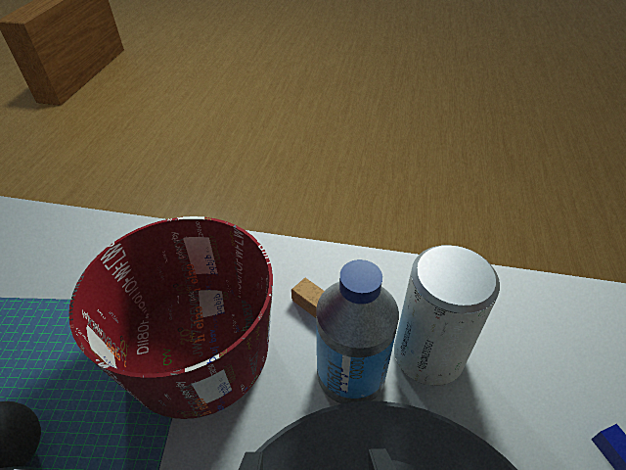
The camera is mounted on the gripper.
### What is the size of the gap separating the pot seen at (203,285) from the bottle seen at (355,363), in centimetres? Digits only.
4

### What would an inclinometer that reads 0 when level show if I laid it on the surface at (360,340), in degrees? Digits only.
56

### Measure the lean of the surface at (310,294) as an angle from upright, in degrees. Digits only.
89

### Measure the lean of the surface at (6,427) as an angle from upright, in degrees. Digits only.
52

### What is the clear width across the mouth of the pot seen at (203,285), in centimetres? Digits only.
15

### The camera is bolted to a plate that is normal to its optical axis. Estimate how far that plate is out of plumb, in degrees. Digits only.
46

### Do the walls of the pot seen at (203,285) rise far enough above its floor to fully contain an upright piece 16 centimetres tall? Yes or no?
No.

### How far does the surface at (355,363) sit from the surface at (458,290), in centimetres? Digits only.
9

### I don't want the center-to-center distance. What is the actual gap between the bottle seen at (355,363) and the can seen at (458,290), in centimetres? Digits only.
1

